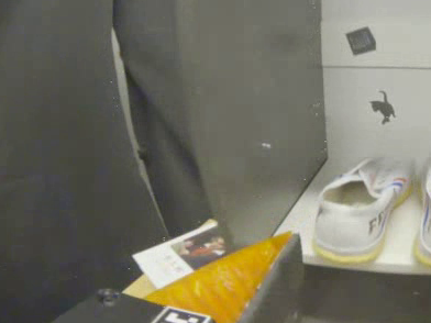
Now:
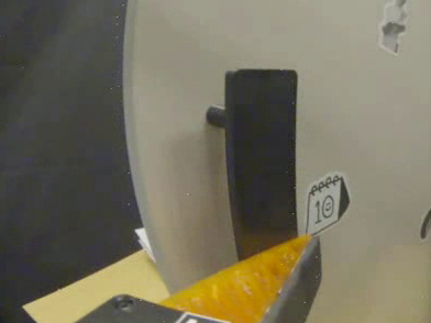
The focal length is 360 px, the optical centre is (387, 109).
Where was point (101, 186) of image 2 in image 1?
[87, 193]
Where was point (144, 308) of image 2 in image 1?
on the gripper
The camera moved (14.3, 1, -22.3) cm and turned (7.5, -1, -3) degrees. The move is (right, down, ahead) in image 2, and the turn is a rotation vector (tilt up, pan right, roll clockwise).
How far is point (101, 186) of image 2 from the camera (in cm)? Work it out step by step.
In image 1: (87, 193)
Lens distortion: too large to triangulate
Depth by eye ≈ 86.7 cm
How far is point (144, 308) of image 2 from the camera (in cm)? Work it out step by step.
In image 1: it moves with the camera, so can't triangulate
Depth by eye ≈ 6.8 cm
